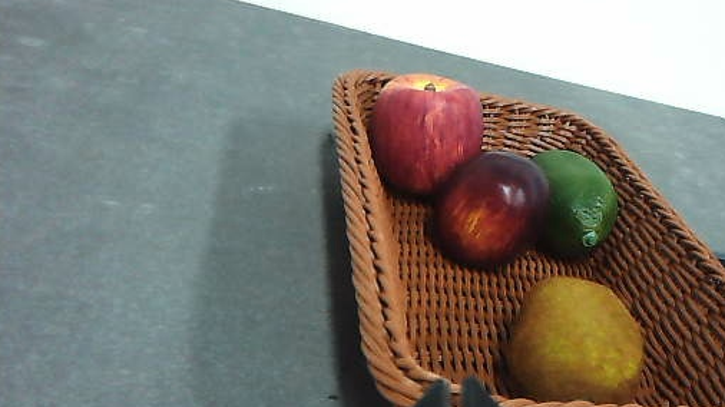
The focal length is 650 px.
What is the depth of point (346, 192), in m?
0.295
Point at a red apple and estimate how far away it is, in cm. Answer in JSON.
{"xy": [427, 118], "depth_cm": 36.6}
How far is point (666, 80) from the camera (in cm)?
80.2
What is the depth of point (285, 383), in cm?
26.6
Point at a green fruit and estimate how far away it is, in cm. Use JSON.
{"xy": [583, 198], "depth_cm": 36.9}
